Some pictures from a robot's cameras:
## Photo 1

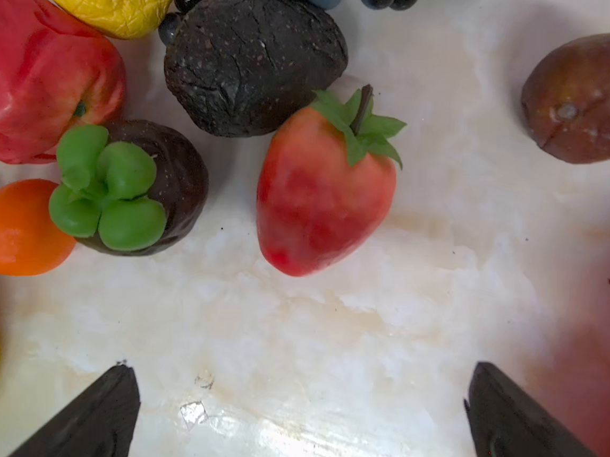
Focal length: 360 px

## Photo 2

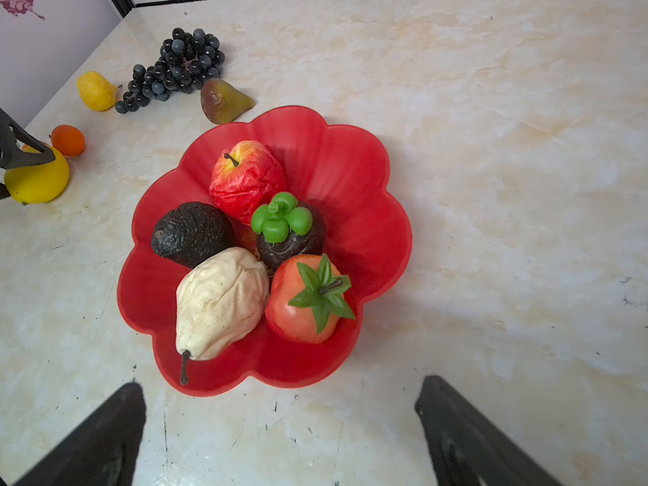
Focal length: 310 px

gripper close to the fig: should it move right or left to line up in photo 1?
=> right
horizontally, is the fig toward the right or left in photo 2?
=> left
